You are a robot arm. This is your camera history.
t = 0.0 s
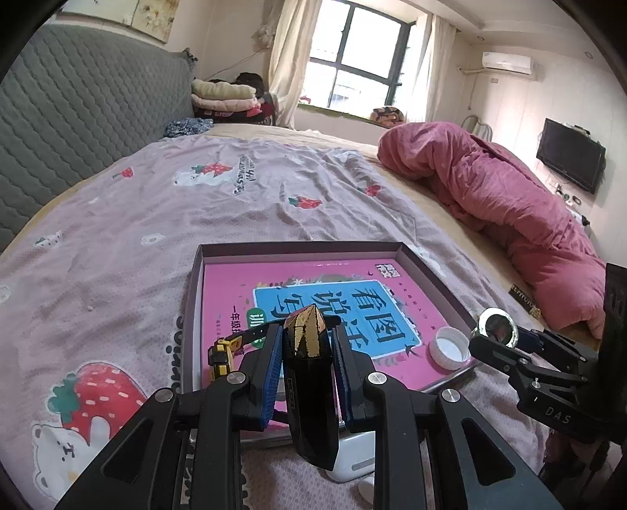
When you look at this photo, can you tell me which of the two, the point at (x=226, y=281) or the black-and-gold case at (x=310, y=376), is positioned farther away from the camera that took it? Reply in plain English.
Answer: Of the point at (x=226, y=281) and the black-and-gold case at (x=310, y=376), the more remote from the camera is the point at (x=226, y=281).
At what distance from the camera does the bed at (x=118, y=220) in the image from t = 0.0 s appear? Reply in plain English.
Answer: The distance from the camera to the bed at (x=118, y=220) in the image from t = 0.0 s is 31.4 cm.
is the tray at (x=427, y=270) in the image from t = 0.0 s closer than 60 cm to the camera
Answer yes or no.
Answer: yes
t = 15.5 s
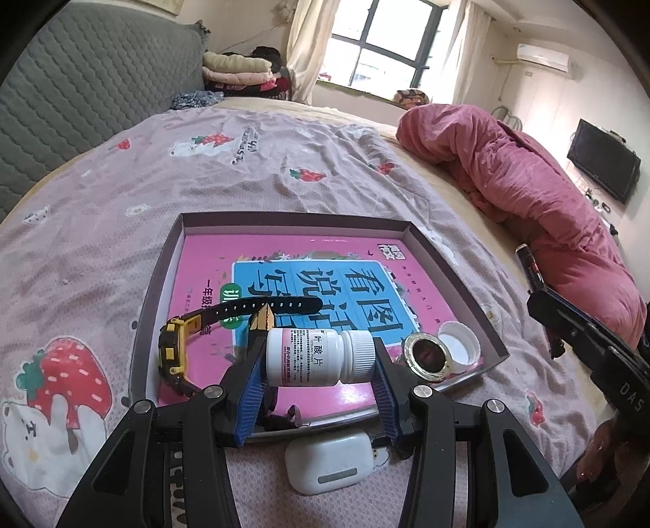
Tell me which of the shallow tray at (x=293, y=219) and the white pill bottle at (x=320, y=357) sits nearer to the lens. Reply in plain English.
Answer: Of the shallow tray at (x=293, y=219) and the white pill bottle at (x=320, y=357), nearest the camera position is the white pill bottle.
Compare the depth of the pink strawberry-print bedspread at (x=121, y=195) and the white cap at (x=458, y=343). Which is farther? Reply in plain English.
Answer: Of the pink strawberry-print bedspread at (x=121, y=195) and the white cap at (x=458, y=343), the camera is farther from the pink strawberry-print bedspread.
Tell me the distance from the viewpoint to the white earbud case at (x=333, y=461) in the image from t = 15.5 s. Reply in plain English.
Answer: The white earbud case at (x=333, y=461) in the image from t = 15.5 s is at a depth of 12.9 cm.
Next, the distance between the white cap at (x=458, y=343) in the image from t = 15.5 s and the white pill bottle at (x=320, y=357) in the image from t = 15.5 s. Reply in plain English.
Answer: The distance of the white cap at (x=458, y=343) in the image from t = 15.5 s from the white pill bottle at (x=320, y=357) in the image from t = 15.5 s is about 18.6 cm.
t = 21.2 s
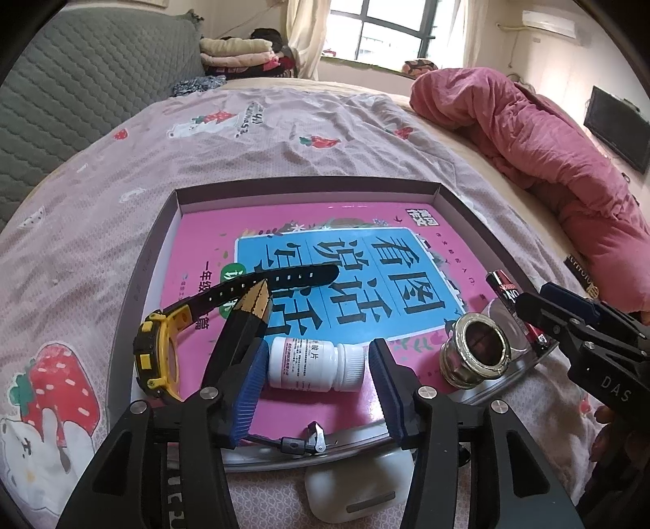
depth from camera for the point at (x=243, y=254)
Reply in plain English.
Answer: Along the camera's viewing axis, the point at (x=243, y=254) is 19.5 cm out.
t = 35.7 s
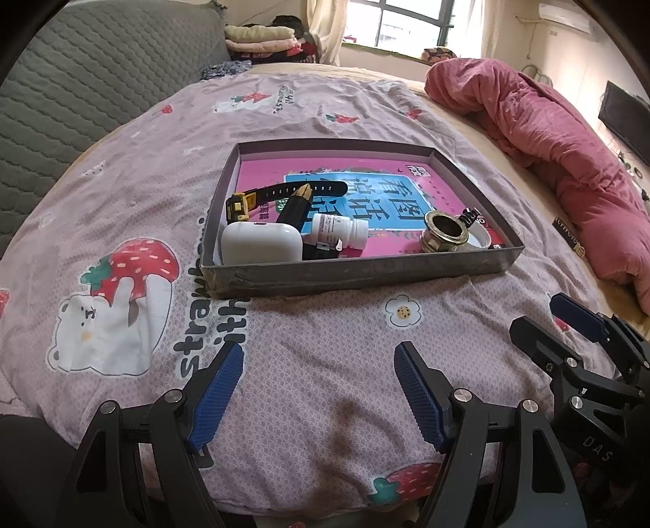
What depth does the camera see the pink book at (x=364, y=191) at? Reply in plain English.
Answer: The image puts the pink book at (x=364, y=191) at a depth of 27.8 cm.
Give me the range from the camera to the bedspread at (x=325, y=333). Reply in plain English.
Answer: The estimated depth of the bedspread at (x=325, y=333) from the camera is 18.0 cm.
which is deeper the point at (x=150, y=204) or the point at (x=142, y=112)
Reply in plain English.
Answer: Looking at the point at (x=150, y=204) and the point at (x=142, y=112), the one further back is the point at (x=142, y=112).
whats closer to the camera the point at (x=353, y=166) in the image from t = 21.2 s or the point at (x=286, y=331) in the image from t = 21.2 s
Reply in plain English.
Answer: Between the point at (x=353, y=166) in the image from t = 21.2 s and the point at (x=286, y=331) in the image from t = 21.2 s, the one closer to the camera is the point at (x=286, y=331) in the image from t = 21.2 s.
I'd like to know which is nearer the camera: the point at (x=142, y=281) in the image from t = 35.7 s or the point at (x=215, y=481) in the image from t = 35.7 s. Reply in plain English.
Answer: Checking the point at (x=142, y=281) in the image from t = 35.7 s against the point at (x=215, y=481) in the image from t = 35.7 s, the one with less depth is the point at (x=215, y=481) in the image from t = 35.7 s.
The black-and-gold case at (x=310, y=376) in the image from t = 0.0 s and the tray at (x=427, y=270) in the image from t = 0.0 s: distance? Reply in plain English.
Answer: Between the black-and-gold case at (x=310, y=376) in the image from t = 0.0 s and the tray at (x=427, y=270) in the image from t = 0.0 s, the distance is 28.0 cm.
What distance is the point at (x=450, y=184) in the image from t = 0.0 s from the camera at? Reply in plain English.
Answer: The image puts the point at (x=450, y=184) in the image from t = 0.0 s at a depth of 72.6 cm.
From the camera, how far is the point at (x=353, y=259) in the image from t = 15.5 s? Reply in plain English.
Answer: The distance from the camera to the point at (x=353, y=259) in the image from t = 15.5 s is 29.3 cm.
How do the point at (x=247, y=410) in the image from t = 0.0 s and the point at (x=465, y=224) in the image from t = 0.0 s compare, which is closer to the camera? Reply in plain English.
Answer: Depth-wise, of the point at (x=247, y=410) in the image from t = 0.0 s and the point at (x=465, y=224) in the image from t = 0.0 s, the nearer is the point at (x=247, y=410) in the image from t = 0.0 s.
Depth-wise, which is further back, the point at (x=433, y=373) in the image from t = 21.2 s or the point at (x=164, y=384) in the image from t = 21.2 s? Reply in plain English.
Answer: Out of the point at (x=433, y=373) in the image from t = 21.2 s and the point at (x=164, y=384) in the image from t = 21.2 s, the one further from the camera is the point at (x=433, y=373) in the image from t = 21.2 s.
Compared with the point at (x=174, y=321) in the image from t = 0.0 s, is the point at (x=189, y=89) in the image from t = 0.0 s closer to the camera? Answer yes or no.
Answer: no
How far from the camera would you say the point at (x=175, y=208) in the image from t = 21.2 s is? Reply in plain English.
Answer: The range from the camera to the point at (x=175, y=208) in the image from t = 21.2 s is 20.4 cm.
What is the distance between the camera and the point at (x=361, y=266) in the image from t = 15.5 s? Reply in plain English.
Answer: From where the picture was taken, the point at (x=361, y=266) in the image from t = 15.5 s is about 28.3 cm away.
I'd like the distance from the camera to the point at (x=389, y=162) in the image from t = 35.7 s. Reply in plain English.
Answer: The z-distance from the camera to the point at (x=389, y=162) in the image from t = 35.7 s is 33.8 cm.
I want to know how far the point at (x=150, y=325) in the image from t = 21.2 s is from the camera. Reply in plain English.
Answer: Seen from the camera, the point at (x=150, y=325) in the image from t = 21.2 s lies at a depth of 9.8 cm.
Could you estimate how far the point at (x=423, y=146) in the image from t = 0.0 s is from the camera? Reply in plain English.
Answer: The camera's distance to the point at (x=423, y=146) in the image from t = 0.0 s comes out to 74.8 cm.
